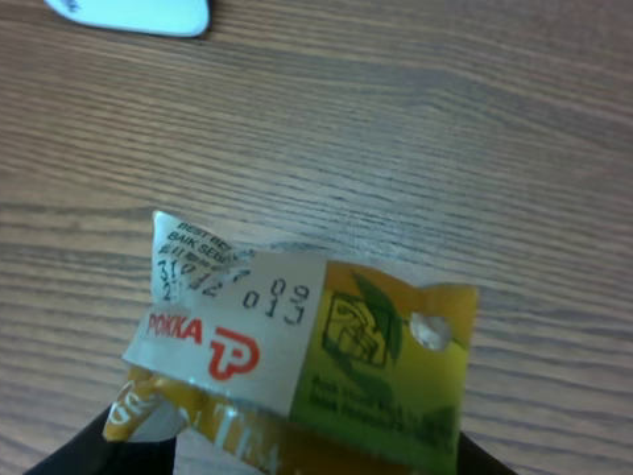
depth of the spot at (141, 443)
From the look of it, the spot at (141, 443) is 6.9 centimetres from the camera.
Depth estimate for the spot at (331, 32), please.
The spot at (331, 32) is at a depth of 22.2 centimetres.
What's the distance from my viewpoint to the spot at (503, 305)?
The spot at (503, 305) appears at a camera distance of 20.6 centimetres.
